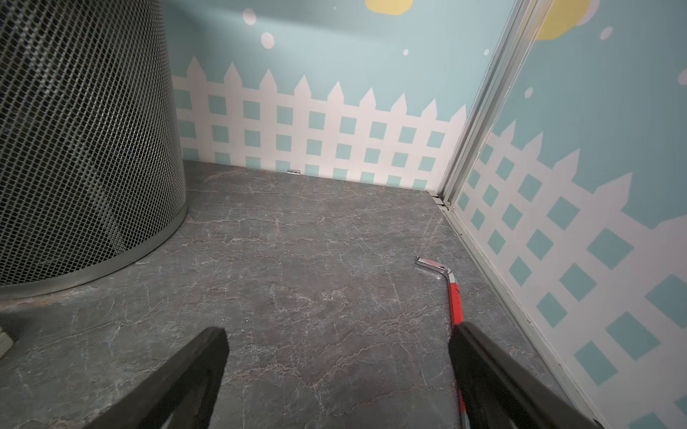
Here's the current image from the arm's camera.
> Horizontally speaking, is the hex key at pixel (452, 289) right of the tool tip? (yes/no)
yes
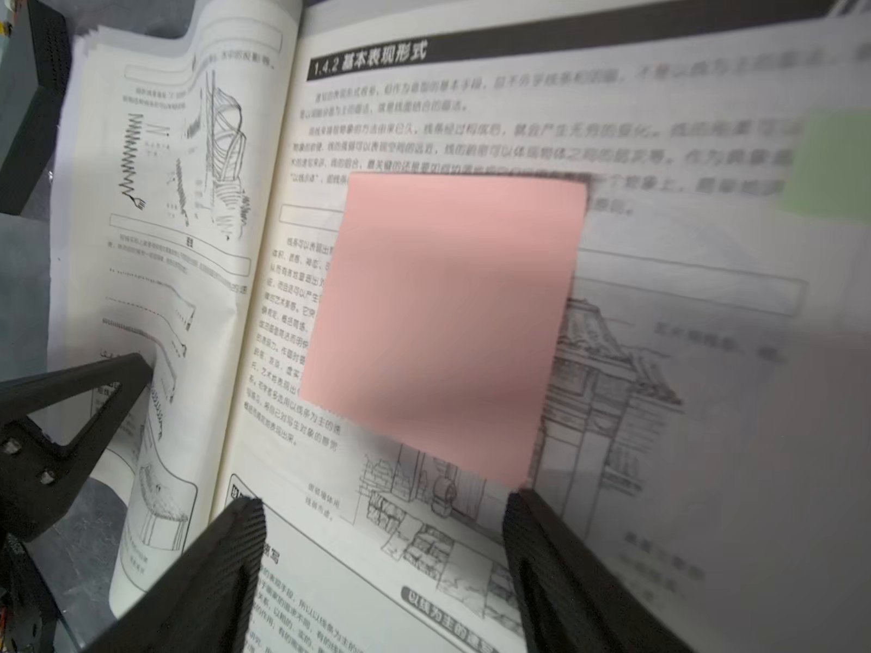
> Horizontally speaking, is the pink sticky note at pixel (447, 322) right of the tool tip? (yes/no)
yes
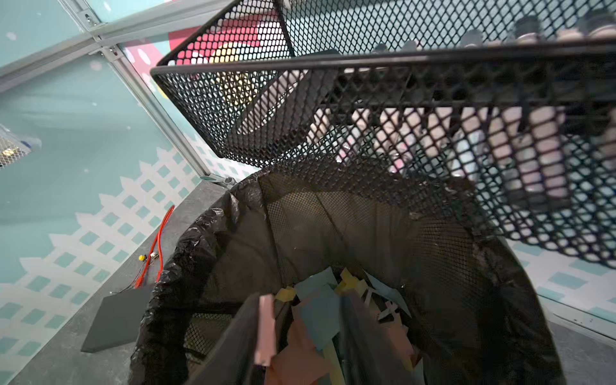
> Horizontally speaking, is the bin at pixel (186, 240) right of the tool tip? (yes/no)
no
